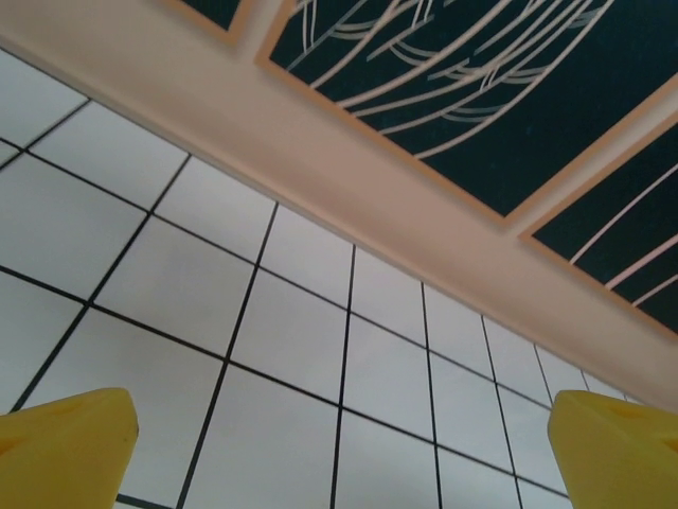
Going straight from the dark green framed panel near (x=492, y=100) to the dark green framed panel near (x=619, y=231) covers 23.2 cm.
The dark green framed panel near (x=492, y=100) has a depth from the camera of 39.6 cm.
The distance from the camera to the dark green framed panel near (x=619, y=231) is 48.1 cm.
